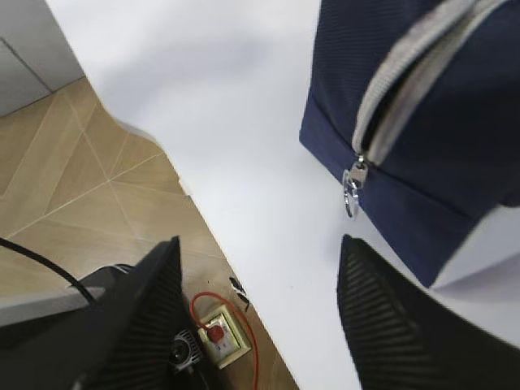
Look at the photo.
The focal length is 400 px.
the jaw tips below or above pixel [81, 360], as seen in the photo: Above.
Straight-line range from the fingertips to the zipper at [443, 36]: 4 inches.
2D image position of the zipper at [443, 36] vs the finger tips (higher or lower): Higher.
